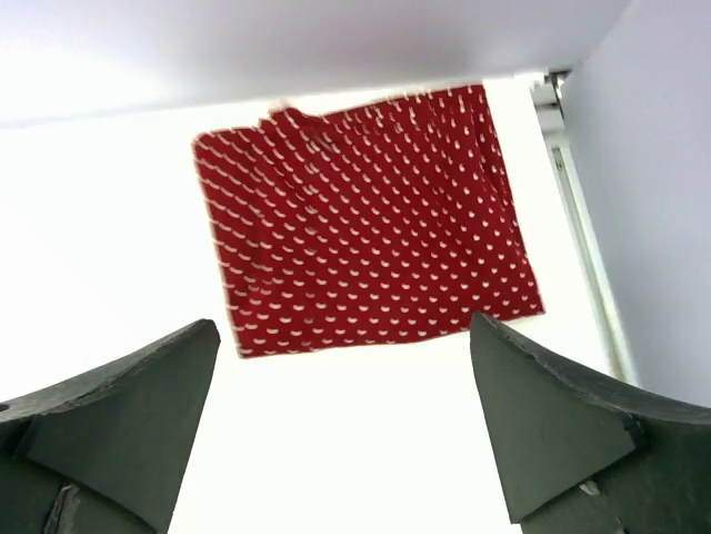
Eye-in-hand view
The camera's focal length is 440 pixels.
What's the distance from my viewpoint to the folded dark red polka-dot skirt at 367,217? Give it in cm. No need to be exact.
34 cm
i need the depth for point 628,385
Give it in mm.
87 mm
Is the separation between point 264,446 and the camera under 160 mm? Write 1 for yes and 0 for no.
0
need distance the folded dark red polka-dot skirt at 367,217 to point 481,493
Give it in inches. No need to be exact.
9 in
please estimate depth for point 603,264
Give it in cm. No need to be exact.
39 cm
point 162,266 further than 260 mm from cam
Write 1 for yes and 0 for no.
1
